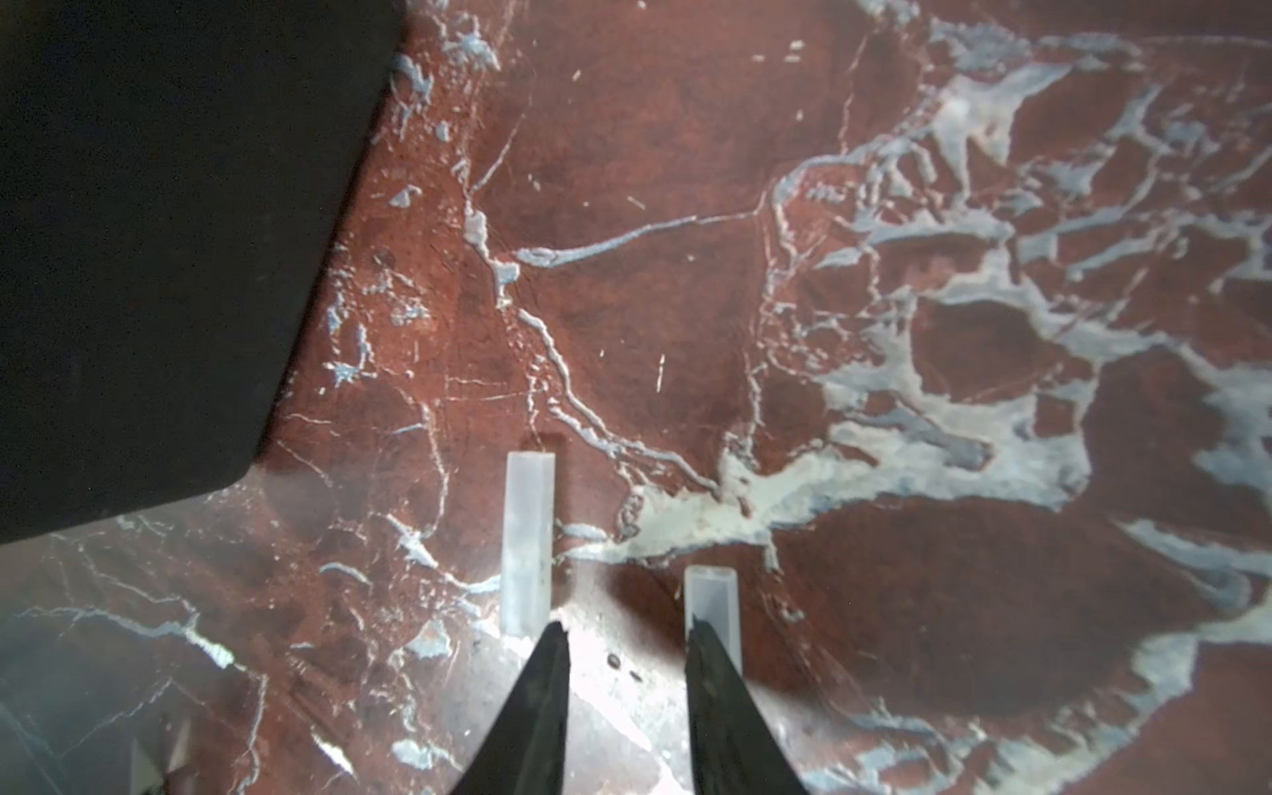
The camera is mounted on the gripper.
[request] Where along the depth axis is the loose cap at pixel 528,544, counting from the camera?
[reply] 108mm
